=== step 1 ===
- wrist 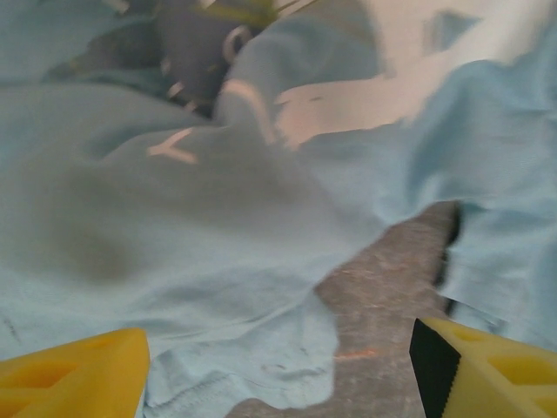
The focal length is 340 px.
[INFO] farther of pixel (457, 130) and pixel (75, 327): pixel (457, 130)
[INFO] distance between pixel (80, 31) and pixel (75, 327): 12 cm
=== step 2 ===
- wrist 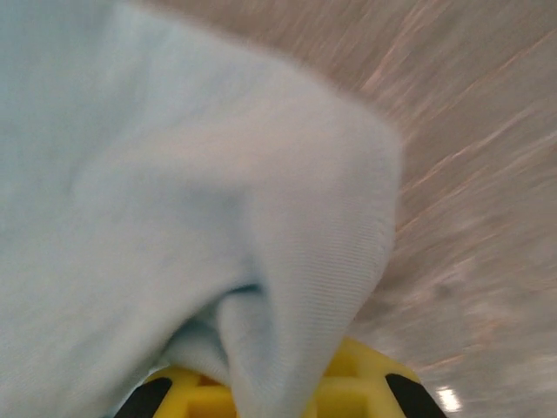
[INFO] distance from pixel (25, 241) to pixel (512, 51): 19 cm
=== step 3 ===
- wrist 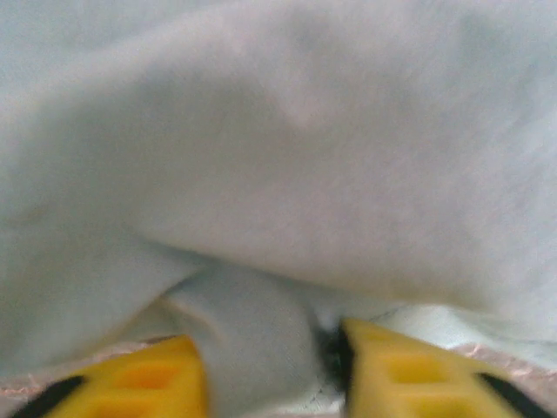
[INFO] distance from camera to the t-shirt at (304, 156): 7 cm
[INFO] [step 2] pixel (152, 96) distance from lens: 12 cm
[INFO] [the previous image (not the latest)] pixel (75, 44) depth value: 12 cm
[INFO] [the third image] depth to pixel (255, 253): 7 cm
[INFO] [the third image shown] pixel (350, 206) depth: 7 cm
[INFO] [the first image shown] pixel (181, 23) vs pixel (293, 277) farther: pixel (293, 277)
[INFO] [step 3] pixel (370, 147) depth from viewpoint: 7 cm
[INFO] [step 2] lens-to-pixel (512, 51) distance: 12 cm
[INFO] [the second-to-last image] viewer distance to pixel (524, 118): 12 cm
